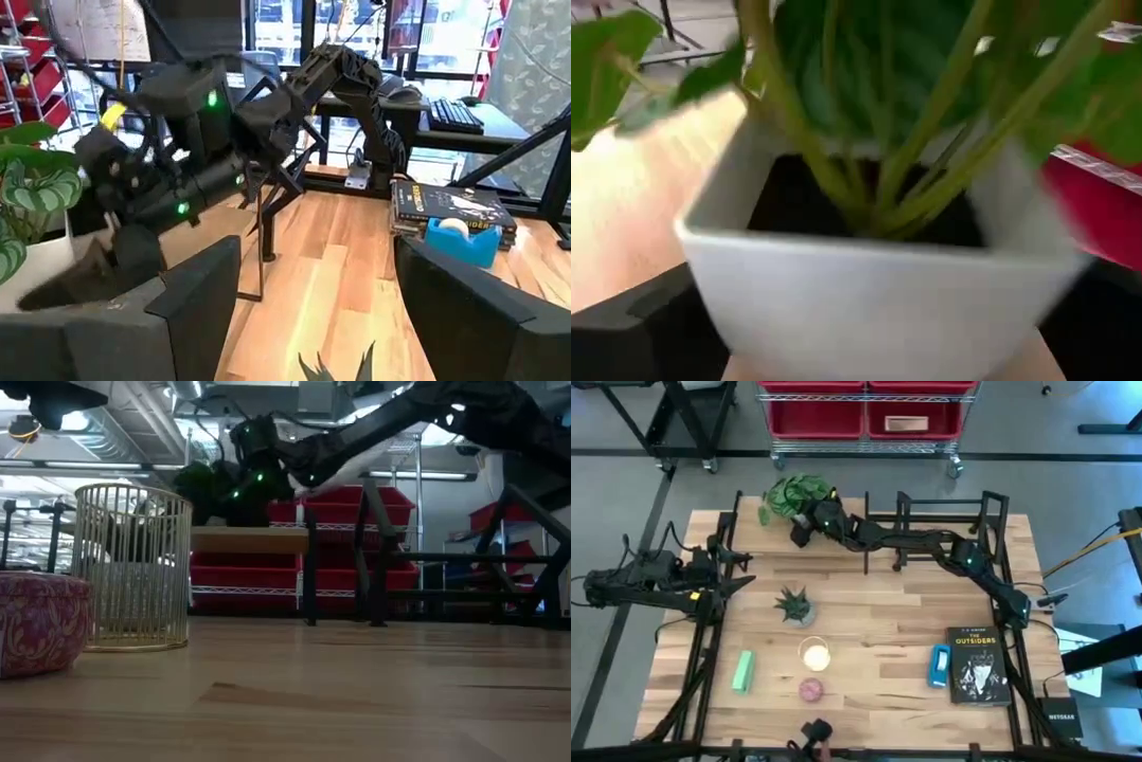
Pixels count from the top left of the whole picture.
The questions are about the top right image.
Query: Is the white pot at (x=875, y=286) left or right of the gripper, and by how much? Answer in centimetres.
Result: For the white pot at (x=875, y=286): 0.6 centimeters to the left.
